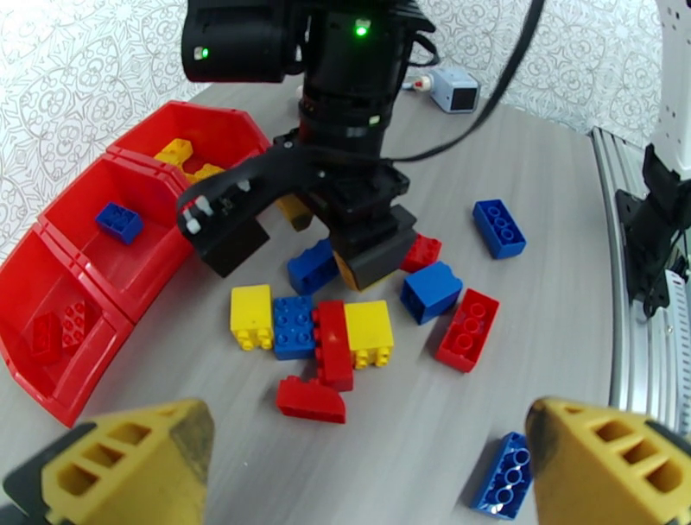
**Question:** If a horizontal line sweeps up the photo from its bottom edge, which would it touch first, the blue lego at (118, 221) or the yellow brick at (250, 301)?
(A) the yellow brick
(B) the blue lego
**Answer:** A

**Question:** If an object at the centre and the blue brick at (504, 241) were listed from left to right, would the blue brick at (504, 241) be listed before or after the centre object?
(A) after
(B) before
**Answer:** A

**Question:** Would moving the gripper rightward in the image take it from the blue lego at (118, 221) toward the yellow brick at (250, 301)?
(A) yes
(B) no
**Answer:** A

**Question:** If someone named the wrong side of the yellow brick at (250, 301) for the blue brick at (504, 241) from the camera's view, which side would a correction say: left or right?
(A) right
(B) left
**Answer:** A

